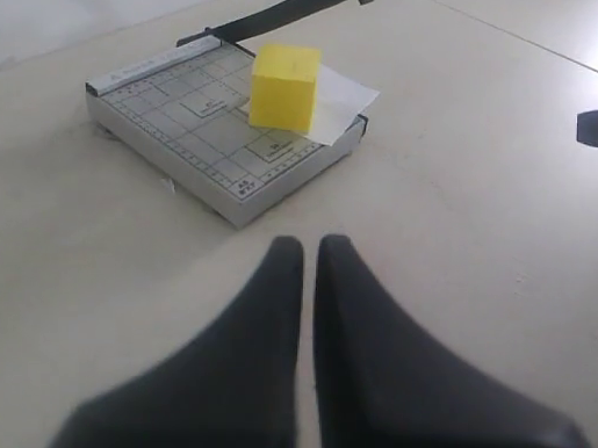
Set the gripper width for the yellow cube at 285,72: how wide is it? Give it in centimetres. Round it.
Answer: 6 centimetres
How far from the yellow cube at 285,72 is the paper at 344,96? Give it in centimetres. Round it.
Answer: 10 centimetres
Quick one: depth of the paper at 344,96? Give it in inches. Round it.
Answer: 24 inches
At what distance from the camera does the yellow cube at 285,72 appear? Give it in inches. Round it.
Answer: 20 inches
